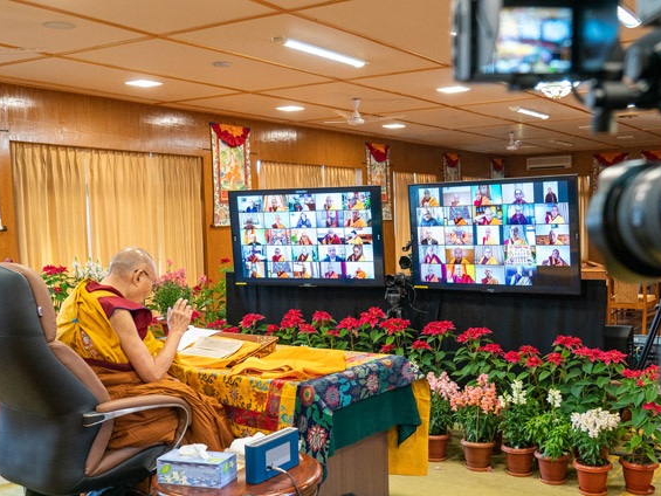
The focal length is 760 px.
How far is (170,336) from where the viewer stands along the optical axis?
10.0ft

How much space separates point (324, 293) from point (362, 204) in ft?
2.28

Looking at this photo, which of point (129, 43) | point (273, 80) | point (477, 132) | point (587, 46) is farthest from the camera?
point (477, 132)

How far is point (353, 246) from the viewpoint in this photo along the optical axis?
15.7ft

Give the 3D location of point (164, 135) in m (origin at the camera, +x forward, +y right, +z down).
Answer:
(7.90, -1.72, -1.17)

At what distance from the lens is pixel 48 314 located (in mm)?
2550

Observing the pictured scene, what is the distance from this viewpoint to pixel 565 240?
3.94 m

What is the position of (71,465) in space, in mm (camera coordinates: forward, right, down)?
(2574, -869, 730)

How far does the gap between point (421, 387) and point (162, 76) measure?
3883mm

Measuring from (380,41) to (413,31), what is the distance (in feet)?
1.16

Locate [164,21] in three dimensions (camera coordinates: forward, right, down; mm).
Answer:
(4553, -990, -1350)

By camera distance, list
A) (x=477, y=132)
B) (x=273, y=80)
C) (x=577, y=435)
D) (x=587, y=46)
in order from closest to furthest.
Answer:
(x=587, y=46), (x=577, y=435), (x=273, y=80), (x=477, y=132)

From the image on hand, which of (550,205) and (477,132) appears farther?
(477,132)

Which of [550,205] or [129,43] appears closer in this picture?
[550,205]

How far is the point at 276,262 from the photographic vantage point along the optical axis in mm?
5124

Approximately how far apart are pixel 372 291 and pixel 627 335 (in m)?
1.55

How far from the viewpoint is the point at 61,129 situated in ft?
22.4

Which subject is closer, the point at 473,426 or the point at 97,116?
the point at 473,426

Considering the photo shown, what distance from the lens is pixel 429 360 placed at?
433 centimetres

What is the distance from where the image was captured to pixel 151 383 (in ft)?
9.66

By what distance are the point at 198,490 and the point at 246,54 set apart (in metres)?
3.85

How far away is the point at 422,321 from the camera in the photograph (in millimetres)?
4604

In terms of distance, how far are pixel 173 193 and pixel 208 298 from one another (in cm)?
235
